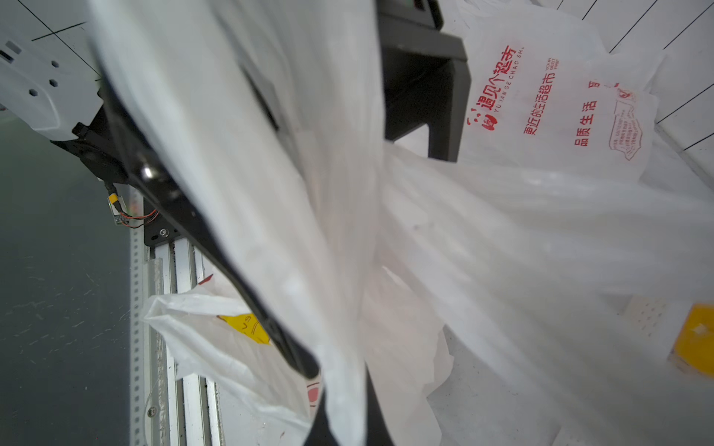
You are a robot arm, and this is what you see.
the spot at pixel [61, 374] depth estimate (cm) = 32.2
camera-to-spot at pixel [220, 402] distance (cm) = 29.8
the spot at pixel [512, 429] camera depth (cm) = 26.5
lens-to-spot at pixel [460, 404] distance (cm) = 27.6
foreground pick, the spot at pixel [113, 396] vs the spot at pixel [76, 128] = spot at pixel [76, 128]
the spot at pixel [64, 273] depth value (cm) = 37.3
